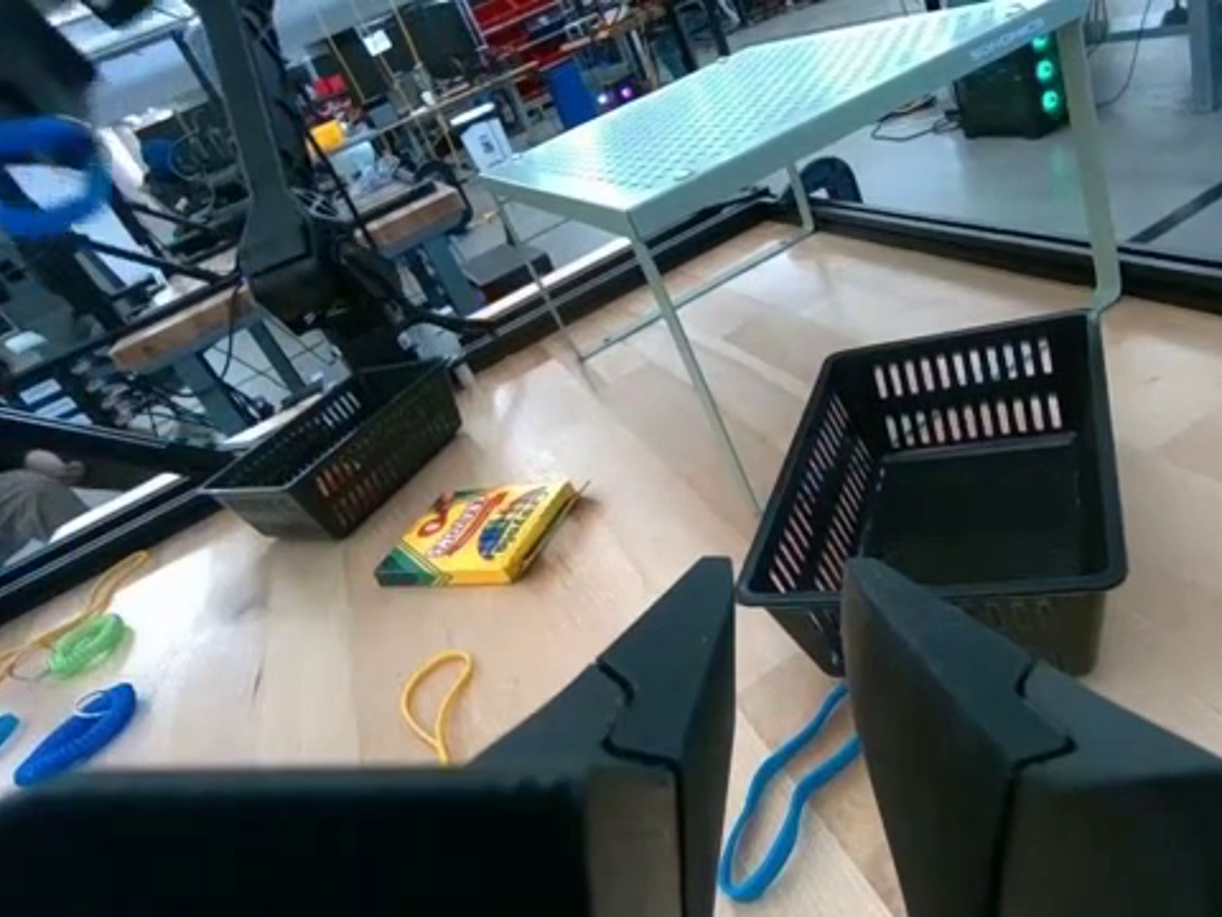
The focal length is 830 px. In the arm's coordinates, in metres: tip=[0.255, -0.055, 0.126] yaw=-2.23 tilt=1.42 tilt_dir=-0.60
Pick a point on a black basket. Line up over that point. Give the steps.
Black basket: at (958, 497)
Going straight down, the gripper lands: below the image
Offset right in the image ≈ 0.040 m
Offset up in the image ≈ 0.201 m
Image right, in the arm's axes = (cos(yaw), sin(yaw)) = (cos(-2.23), sin(-2.23)) = (-0.612, -0.790)
Image up, in the arm's axes = (-sin(yaw), cos(yaw)) = (0.790, -0.612)
Move = offset right · image right + offset up · image up = 0.040 · (-0.612, -0.790) + 0.201 · (0.790, -0.612) = (0.134, -0.155) m
Target = tip + move = (0.255, -0.055) + (0.134, -0.155) = (0.389, -0.210) m
Length of the move = √(0.134² + (-0.155)²) = 0.205 m
Lined up already (within 0.02 m)? 0.205 ≥ 0.02, so no
